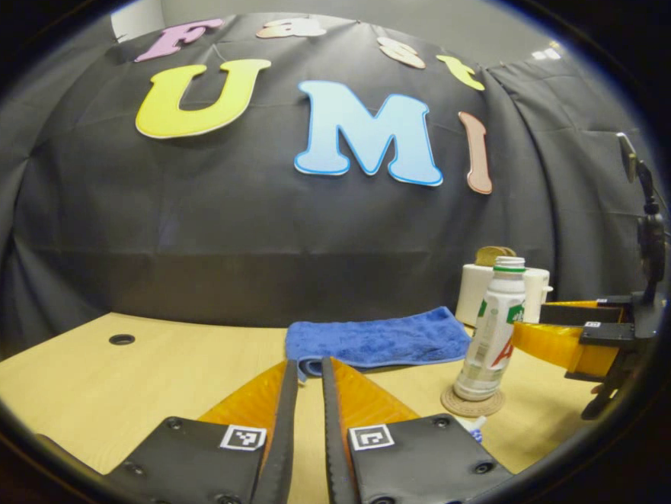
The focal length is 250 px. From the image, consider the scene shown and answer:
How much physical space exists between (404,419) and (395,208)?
514 mm

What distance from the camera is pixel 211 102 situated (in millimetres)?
423

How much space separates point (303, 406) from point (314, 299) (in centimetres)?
28.6

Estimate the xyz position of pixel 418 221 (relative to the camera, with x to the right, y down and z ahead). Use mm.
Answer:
(200, -82, 550)

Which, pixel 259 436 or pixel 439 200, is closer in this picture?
pixel 259 436

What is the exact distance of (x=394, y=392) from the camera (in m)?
0.270

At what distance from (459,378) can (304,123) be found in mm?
633

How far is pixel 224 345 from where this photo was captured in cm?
38.2

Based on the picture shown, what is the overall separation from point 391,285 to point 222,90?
697 mm

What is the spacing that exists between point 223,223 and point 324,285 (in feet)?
0.856

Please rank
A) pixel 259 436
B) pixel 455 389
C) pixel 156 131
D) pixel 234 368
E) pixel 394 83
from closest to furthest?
pixel 259 436, pixel 455 389, pixel 234 368, pixel 156 131, pixel 394 83

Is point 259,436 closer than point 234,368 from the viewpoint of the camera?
Yes

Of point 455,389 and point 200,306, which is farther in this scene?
point 200,306

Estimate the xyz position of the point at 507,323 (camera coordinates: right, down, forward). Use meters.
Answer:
(0.183, 0.082, 0.194)

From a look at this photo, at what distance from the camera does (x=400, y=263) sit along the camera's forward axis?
542 mm

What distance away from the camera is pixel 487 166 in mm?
609

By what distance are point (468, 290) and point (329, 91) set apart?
2.232 feet

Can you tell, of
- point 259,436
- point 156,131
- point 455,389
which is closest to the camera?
point 259,436

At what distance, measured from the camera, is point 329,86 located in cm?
51.5

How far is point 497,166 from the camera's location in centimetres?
62.3

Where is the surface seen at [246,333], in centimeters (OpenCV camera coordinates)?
(-18.4, 19.6, 45.4)

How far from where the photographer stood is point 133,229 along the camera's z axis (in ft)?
1.286

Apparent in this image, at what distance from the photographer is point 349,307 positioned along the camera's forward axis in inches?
20.70
